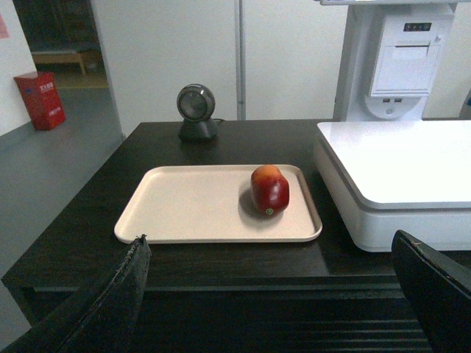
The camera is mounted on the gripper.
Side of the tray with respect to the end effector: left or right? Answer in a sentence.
For alignment with the tray, the direction of travel is left.
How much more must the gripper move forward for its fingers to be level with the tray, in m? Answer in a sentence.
The fingertips would draw even with the tray after a forward move of 0.338m.
